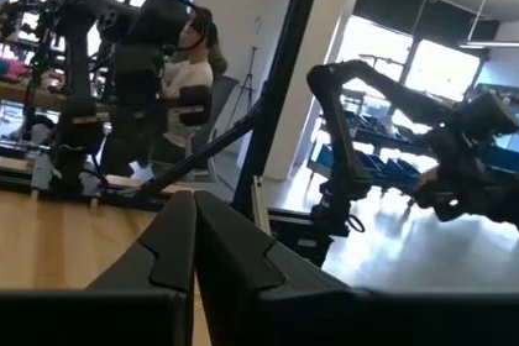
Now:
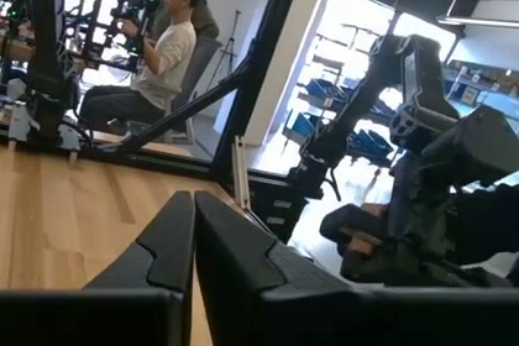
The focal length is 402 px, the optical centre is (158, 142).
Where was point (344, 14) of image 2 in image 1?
[361, 44]
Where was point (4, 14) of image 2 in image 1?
[27, 63]
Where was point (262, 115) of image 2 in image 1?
[283, 149]
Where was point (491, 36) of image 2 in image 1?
[517, 58]
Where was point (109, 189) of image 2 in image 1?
[129, 235]
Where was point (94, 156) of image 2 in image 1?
[114, 202]
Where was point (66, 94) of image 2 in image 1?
[85, 142]
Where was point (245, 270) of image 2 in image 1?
on the gripper
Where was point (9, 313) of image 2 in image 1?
on the gripper
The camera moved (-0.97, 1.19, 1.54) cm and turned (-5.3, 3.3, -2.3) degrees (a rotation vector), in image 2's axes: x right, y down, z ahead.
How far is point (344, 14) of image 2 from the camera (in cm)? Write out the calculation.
Match in image 1: (361, 44)
Lens distortion: small
Corrected for the turn = (361, 44) rotated by (5.3, -3.3, 2.3) degrees = (342, 15)
Parallax in x = 342 - 344 = -2 px, too small to triangulate
Estimated depth ≈ 462.6 cm
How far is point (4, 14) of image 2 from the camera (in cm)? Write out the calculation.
Match in image 1: (27, 63)
Lens distortion: small
Corrected for the turn = (27, 63) rotated by (5.3, -3.3, 2.3) degrees = (2, 15)
Parallax in x = 2 - 4 = -2 px, too small to triangulate
Estimated depth ≈ 214.8 cm
